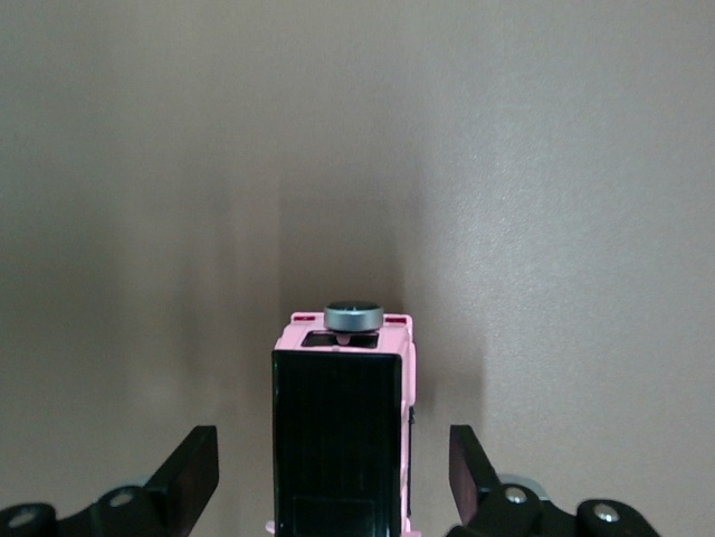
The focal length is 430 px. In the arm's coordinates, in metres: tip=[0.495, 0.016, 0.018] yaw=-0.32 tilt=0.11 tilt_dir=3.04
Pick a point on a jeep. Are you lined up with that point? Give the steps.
Jeep: pixel (341, 436)
Spot straight below the gripper: (333, 437)
Gap right in the image: about 0.007 m
Gap up in the image: about 0.014 m
Image right, in the arm's axes = (cos(yaw), sin(yaw)) = (cos(-0.32), sin(-0.32)) = (0.949, -0.315)
Image up, in the arm's axes = (-sin(yaw), cos(yaw)) = (0.315, 0.949)
Move = gap right * image right + gap up * image up = 0.007 * (0.949, -0.315) + 0.014 * (0.315, 0.949) = (0.011, 0.011) m
Target = tip + move = (0.495, 0.016) + (0.011, 0.011) = (0.506, 0.027) m
Length of the move = sqrt(0.011^2 + 0.011^2) = 0.016 m
Lined up (within 0.02 m)? 0.016 < 0.02, so yes
